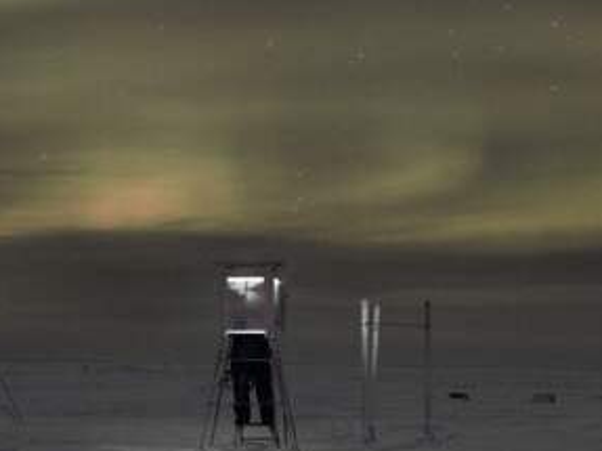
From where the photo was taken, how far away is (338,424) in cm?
3167

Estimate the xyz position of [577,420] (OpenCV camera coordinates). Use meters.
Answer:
(6.95, 4.90, 33.16)

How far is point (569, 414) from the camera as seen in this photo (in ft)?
127

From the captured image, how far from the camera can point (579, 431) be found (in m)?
28.4

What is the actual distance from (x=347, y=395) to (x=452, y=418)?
19.3 m

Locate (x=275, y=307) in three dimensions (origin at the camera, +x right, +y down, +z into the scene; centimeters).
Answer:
(-44, 141, 2255)

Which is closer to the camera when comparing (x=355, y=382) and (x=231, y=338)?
(x=231, y=338)

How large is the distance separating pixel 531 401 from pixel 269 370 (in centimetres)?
3149

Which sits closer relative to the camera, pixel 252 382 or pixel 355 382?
pixel 252 382

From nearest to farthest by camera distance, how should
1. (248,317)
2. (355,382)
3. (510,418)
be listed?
(248,317), (510,418), (355,382)

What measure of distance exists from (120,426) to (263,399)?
24.2 ft

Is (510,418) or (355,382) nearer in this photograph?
(510,418)

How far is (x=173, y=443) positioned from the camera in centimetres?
2376

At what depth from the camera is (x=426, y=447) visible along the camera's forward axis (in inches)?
942

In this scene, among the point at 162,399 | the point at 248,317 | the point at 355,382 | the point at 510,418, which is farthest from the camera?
the point at 355,382

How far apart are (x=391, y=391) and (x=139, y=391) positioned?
1315 centimetres

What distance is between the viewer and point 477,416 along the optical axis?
37970mm

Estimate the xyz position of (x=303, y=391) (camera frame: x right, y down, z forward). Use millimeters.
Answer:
(83, 7586, 59947)

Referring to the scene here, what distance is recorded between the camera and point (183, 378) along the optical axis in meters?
76.8

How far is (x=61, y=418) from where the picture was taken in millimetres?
32935

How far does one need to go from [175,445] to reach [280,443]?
73.7 inches

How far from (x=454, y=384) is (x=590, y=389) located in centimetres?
798

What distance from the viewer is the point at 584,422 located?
31.8 metres
